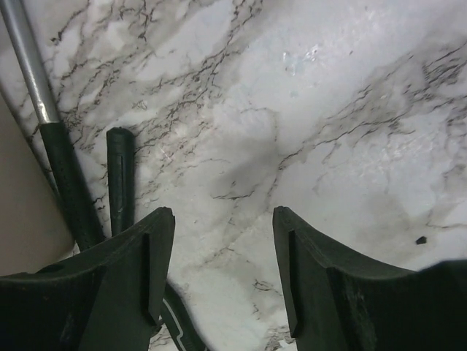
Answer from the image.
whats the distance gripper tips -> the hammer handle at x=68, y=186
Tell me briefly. The Euclidean distance from the gripper fingertips to the hammer handle at x=68, y=186 is 123 mm.
